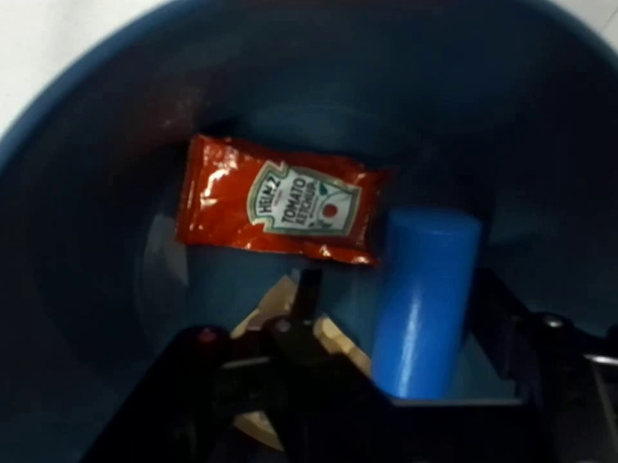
Of the blue cylinder block @ (x=421, y=302) and the dark-blue bowl @ (x=35, y=122), the more remote from the camera is the blue cylinder block.
The camera's distance to the red ketchup packet @ (x=283, y=199) comes out to 14.3 centimeters.
The camera is separated from pixel (x=575, y=234) by 13.9 centimeters.
Pixel (x=68, y=81) has a depth from the camera of 7.4 centimeters.
The distance from the camera to pixel (x=6, y=247) is 9.1 centimeters.
Of pixel (x=399, y=328) and pixel (x=47, y=119), the shallower in depth is pixel (x=47, y=119).
The distance between the lens and pixel (x=416, y=377) is 15.4 centimeters.
In the real scene, the red ketchup packet @ (x=283, y=199) and the dark-blue bowl @ (x=35, y=122) are separated by 7.7 centimeters, point to point.
